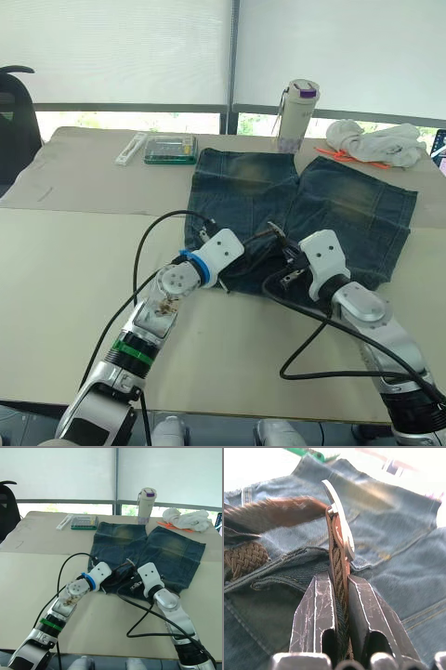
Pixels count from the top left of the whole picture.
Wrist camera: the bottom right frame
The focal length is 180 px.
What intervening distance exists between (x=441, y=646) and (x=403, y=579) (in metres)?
0.070

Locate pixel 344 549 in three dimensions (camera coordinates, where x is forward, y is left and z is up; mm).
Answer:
(98, -5, 5)

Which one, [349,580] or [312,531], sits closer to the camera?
[349,580]

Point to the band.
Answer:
[235,559]

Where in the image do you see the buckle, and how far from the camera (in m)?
(345, 531), 0.103 m

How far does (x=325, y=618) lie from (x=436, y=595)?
0.592 feet

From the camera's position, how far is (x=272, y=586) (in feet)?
0.417

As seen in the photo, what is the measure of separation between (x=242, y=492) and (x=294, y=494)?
0.078 metres

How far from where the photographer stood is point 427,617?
177 millimetres

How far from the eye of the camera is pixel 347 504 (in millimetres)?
310

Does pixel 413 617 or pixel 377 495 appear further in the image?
pixel 377 495

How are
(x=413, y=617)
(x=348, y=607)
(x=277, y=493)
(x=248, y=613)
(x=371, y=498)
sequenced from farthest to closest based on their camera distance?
1. (x=371, y=498)
2. (x=277, y=493)
3. (x=413, y=617)
4. (x=248, y=613)
5. (x=348, y=607)

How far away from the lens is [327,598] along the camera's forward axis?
69 mm

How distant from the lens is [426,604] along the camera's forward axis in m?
0.188

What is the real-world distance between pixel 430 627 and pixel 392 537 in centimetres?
13.1

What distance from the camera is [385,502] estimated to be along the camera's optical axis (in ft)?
1.067

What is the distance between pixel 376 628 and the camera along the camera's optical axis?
6.0 cm

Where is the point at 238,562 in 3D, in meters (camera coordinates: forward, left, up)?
(0.119, 0.066, -0.002)

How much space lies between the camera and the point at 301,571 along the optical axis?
0.121 metres
